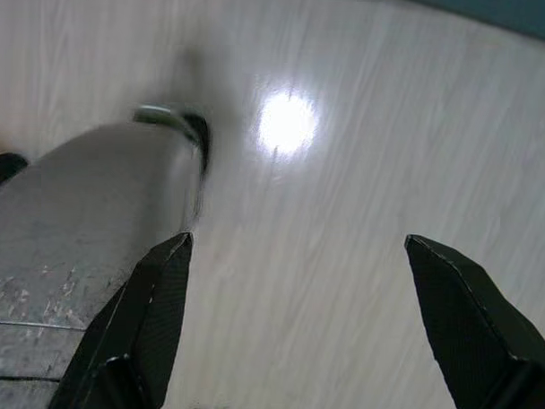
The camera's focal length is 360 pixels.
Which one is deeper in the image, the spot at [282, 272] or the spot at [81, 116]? the spot at [282, 272]
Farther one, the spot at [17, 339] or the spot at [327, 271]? the spot at [327, 271]
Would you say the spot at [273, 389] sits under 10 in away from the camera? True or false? false
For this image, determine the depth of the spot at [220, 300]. 25.9 in
